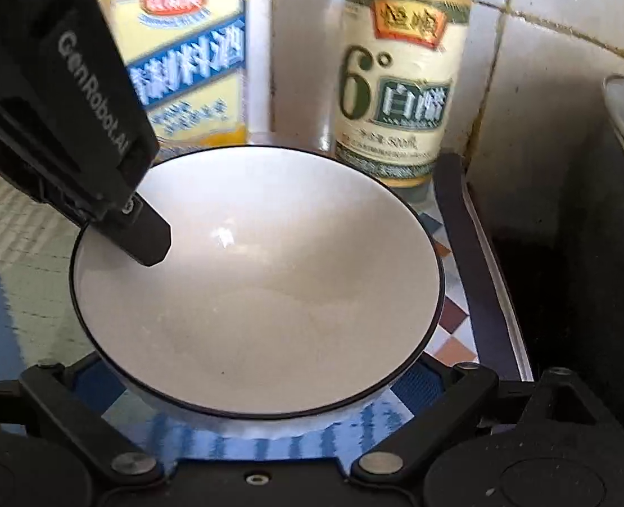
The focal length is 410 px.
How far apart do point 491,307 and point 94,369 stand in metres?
0.195

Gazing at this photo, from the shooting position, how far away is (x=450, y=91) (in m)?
0.195

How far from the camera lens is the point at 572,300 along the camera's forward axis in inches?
7.80

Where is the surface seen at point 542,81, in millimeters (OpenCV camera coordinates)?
(169, -120, 250)

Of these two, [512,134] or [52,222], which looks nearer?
[52,222]

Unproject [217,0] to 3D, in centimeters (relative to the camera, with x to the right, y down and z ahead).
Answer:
(-4.2, -12.1, 17.0)

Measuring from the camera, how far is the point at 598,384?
0.168 metres

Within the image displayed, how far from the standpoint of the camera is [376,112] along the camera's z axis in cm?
19.8

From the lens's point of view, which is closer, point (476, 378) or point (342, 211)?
point (476, 378)

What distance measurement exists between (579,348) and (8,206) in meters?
0.363

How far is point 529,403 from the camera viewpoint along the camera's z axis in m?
0.074

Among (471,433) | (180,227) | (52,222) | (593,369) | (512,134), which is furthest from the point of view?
(512,134)

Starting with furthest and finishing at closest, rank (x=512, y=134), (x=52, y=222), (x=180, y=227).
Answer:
1. (x=512, y=134)
2. (x=52, y=222)
3. (x=180, y=227)

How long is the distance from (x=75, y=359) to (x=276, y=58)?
218 millimetres

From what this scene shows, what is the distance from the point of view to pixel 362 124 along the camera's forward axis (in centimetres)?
20.6

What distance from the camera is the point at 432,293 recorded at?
0.380 ft

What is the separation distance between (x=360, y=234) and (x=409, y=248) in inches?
0.95

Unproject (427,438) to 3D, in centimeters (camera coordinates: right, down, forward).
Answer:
(2.1, 3.1, 6.5)

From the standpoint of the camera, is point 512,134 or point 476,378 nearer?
point 476,378

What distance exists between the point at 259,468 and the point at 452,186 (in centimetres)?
26.8

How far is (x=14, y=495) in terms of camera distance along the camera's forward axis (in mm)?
40

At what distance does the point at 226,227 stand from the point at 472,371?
0.349ft

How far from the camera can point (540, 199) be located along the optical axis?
0.314 metres
